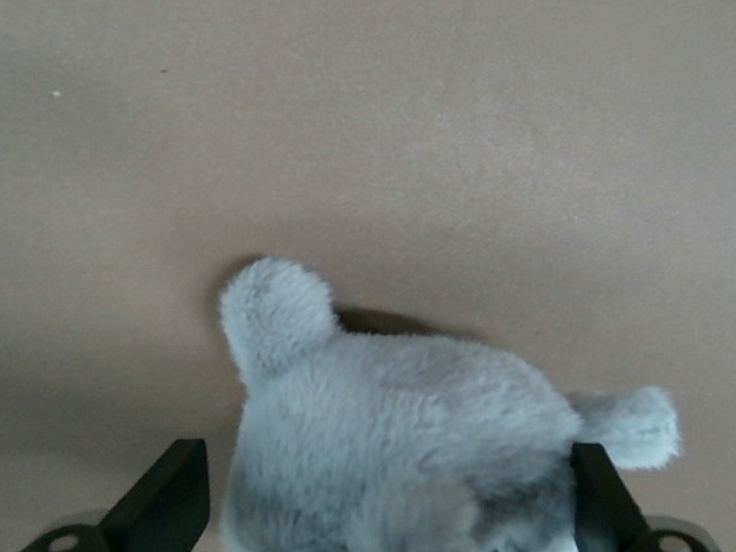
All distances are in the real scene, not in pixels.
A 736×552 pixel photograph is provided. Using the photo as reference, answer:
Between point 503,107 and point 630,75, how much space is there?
4.7cm

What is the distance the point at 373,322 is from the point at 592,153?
0.09 m

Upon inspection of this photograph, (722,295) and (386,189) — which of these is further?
(722,295)

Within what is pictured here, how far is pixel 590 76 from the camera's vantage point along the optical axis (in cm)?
18.7

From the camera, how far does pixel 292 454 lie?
0.15 meters

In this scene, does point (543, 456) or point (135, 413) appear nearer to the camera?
point (543, 456)

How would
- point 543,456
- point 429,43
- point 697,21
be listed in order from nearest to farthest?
point 543,456 < point 429,43 < point 697,21

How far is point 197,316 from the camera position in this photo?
0.17 m

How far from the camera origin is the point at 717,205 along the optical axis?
0.21 m

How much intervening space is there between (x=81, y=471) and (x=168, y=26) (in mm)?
119

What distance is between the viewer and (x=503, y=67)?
0.18 metres

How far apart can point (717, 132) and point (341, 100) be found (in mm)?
135

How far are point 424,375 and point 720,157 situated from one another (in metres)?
0.14

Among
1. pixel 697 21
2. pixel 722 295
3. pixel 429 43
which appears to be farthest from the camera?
pixel 722 295

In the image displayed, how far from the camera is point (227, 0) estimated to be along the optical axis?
0.512 feet

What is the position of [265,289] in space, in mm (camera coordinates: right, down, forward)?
(-27, 3, 167)

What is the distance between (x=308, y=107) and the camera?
6.57 inches

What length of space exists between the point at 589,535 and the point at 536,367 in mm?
80

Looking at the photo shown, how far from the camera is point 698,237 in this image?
0.21m

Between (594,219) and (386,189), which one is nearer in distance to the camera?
(386,189)

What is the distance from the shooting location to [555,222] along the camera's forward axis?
0.640 ft

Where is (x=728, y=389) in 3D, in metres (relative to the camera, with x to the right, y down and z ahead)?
(0.142, 0.045, 0.231)

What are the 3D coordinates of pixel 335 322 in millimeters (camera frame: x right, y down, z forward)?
(-9, 13, 181)
